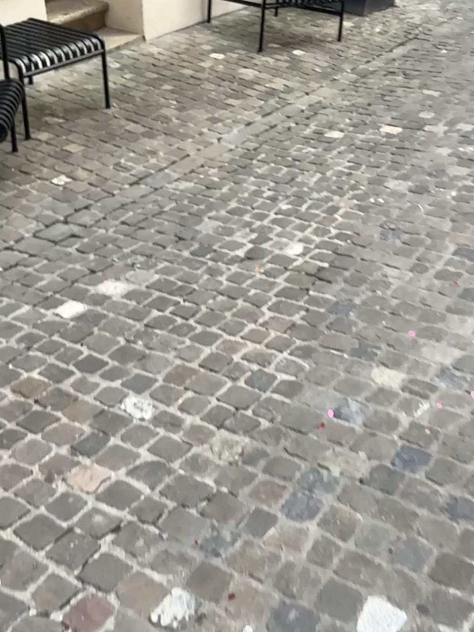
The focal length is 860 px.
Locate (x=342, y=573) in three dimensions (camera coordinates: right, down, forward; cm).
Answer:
(24, 57, 191)

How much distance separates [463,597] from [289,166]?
2.66 m

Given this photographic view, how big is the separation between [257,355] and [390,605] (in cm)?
103

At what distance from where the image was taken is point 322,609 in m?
1.82

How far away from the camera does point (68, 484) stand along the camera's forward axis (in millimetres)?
2189

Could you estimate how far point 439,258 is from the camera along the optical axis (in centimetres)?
325

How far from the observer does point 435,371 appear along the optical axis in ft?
8.46

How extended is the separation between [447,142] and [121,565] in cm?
315

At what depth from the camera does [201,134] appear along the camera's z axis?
452 centimetres

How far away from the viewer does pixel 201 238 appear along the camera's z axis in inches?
136

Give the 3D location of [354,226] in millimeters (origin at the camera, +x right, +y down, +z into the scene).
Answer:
(481, -364, 3519)

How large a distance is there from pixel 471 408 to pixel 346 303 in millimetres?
689

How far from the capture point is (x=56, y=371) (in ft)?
8.64

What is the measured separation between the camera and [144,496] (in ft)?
7.04

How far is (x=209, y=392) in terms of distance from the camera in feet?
8.28

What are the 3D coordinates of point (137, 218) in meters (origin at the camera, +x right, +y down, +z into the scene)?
(-0.42, -0.41, 3.62)
